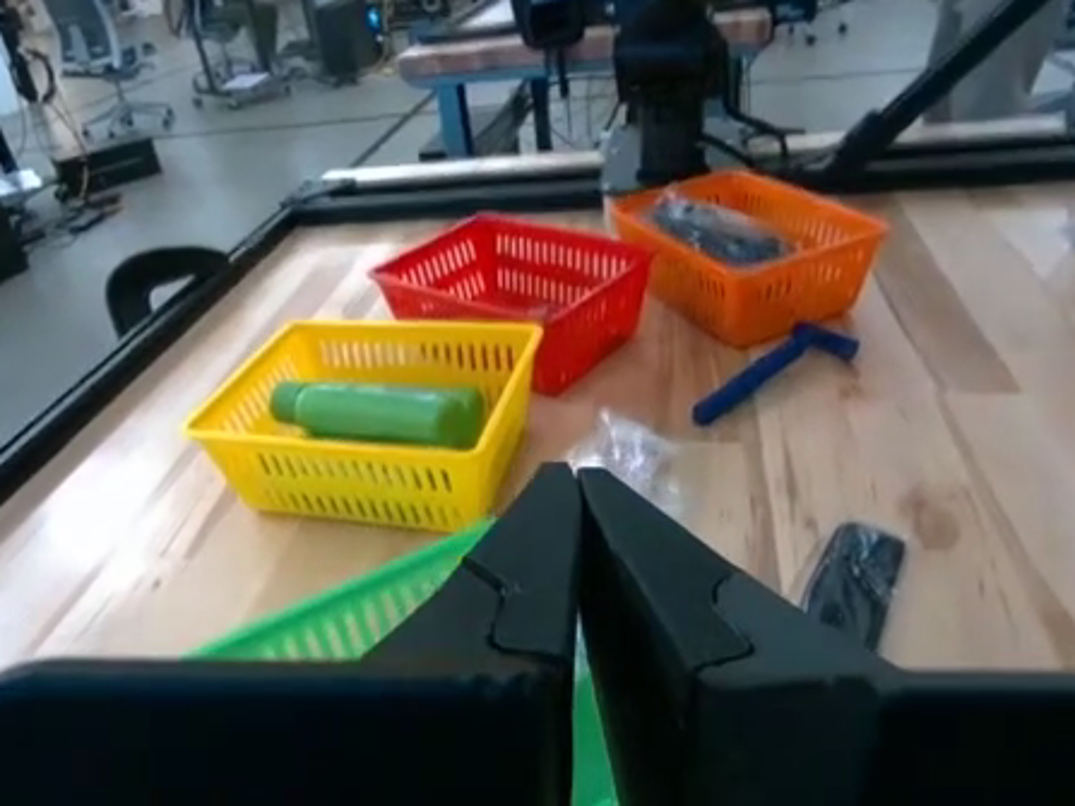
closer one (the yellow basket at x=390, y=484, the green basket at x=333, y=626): the green basket
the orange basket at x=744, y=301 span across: 17.6 centimeters
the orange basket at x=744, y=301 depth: 44.6 centimeters
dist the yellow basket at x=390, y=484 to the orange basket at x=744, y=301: 23.0 centimeters
